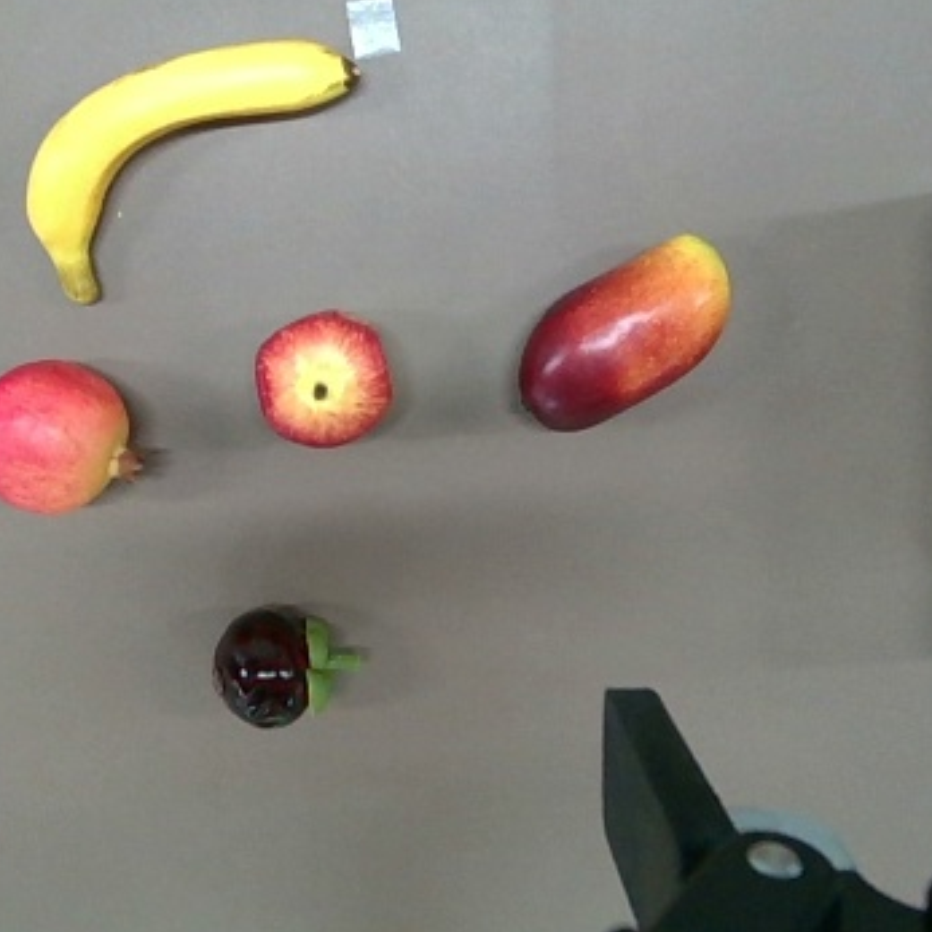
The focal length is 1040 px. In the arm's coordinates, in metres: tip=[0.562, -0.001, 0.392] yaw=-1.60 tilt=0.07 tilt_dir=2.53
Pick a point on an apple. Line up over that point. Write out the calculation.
Apple: at (326, 380)
Spot straight below the gripper: (375, 346)
Error right in the picture ≈ -0.023 m
Error up in the picture ≈ -0.013 m
Picture right, in the arm's axes = (cos(yaw), sin(yaw)) = (cos(-1.60), sin(-1.60)) = (-0.029, -1.000)
Picture up, in the arm's axes = (-sin(yaw), cos(yaw)) = (1.000, -0.029)
Move = error right * picture right + error up * picture up = -0.023 * (-0.029, -1.000) + (-0.013) * (1.000, -0.029) = (-0.012, 0.023) m
Goal = tip + move = (0.562, -0.001) + (-0.012, 0.023) = (0.550, 0.022) m
Distance to move = sqrt((-0.012)^2 + 0.023^2) = 0.026 m
Already lined up (within 0.02 m)? 0.026 >= 0.02, so no
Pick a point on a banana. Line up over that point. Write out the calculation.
Banana: at (173, 124)
Spot straight below the gripper: (375, 346)
Error right in the picture ≈ -0.099 m
Error up in the picture ≈ 0.110 m
Picture right, in the arm's axes = (cos(yaw), sin(yaw)) = (cos(-1.60), sin(-1.60)) = (-0.029, -1.000)
Picture up, in the arm's axes = (-sin(yaw), cos(yaw)) = (1.000, -0.029)
Move = error right * picture right + error up * picture up = -0.099 * (-0.029, -1.000) + 0.110 * (1.000, -0.029) = (0.113, 0.096) m
Goal = tip + move = (0.562, -0.001) + (0.113, 0.096) = (0.675, 0.095) m
Distance to move = sqrt(0.113^2 + 0.096^2) = 0.148 m
Already lined up (within 0.02 m)? 0.148 >= 0.02, so no
